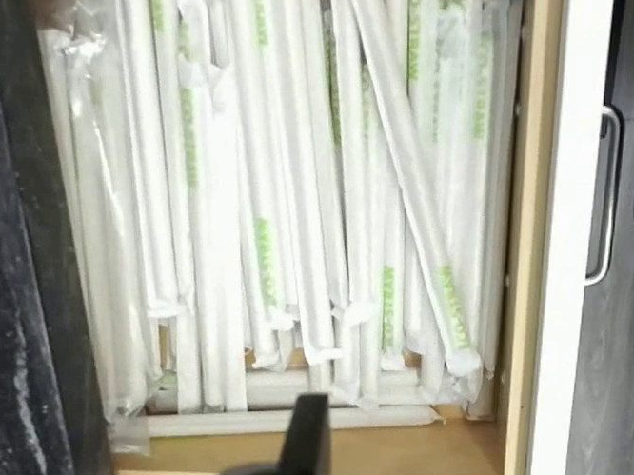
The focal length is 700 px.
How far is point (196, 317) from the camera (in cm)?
45.5
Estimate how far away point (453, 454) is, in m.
0.461
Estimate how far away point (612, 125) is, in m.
0.393
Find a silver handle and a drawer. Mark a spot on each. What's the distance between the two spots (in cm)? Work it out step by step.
Silver handle: at (604, 254), depth ≈ 42.8 cm
Drawer: at (457, 459), depth ≈ 45.6 cm
Gap in the image plane ≈ 15.7 cm
Depth gap = 45.6 - 42.8 = 2.8 cm
Total distance = sqrt(gap in the image plane^2 + depth gap^2) = sqrt(15.7^2 + 2.8^2) = 15.9 cm
